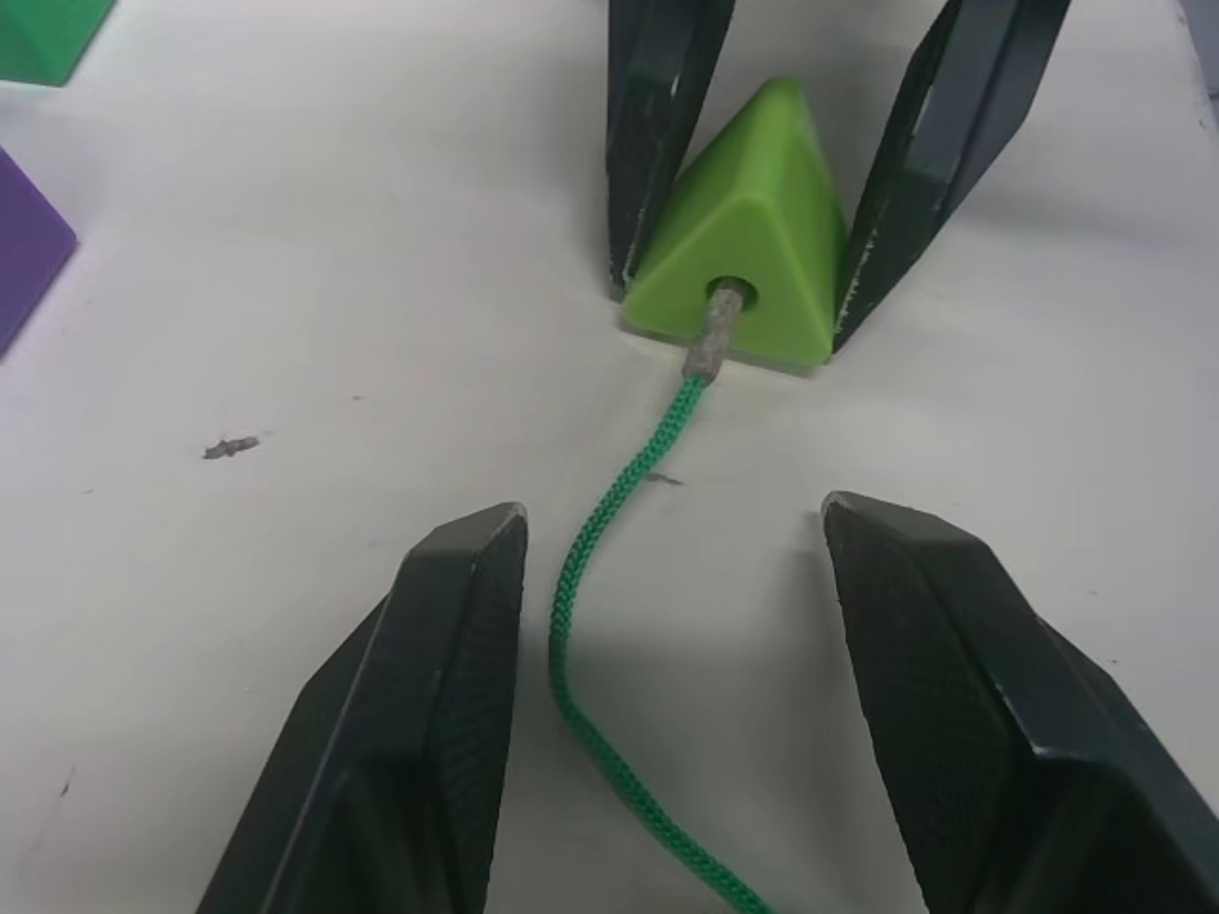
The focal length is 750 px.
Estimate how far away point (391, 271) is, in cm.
12.1
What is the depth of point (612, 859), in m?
0.084
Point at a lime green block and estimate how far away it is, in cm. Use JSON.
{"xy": [751, 214], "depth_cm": 9.6}
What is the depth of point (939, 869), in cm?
6.8
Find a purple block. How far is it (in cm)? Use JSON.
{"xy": [35, 237], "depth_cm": 11.1}
